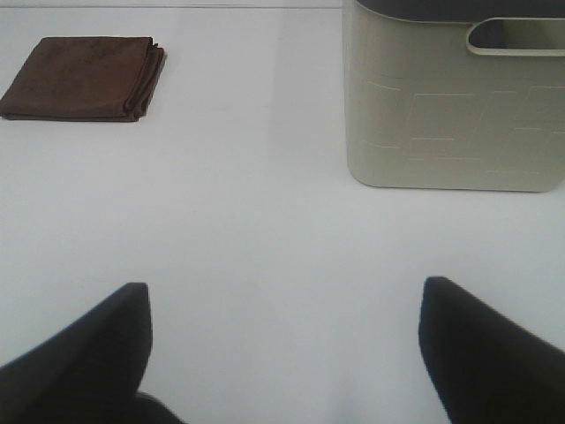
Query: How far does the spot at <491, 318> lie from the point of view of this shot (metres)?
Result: 0.095 metres
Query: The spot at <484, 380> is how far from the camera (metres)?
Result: 0.089 metres
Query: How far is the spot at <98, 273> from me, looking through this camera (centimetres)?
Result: 40.5 centimetres
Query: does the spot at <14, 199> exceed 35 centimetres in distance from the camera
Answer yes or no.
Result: yes
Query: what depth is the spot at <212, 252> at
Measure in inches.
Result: 16.4 inches
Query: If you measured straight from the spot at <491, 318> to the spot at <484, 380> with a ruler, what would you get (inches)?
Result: 0.5 inches
